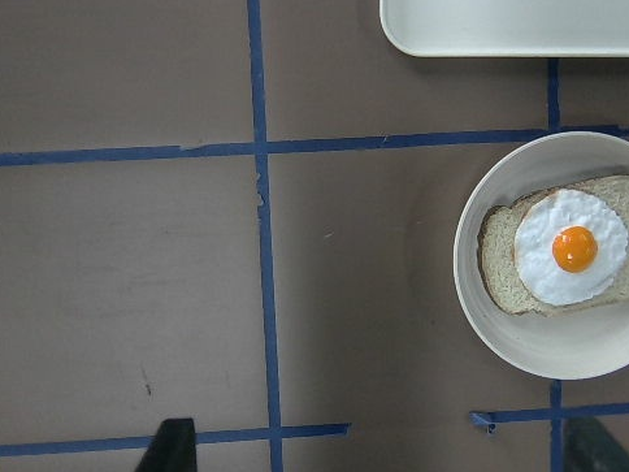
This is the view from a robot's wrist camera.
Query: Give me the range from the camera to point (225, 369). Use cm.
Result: 50.5cm
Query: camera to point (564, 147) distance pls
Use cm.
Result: 47.2cm
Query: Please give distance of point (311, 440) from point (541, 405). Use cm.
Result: 19.9cm
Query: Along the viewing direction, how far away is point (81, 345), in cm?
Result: 50.0cm
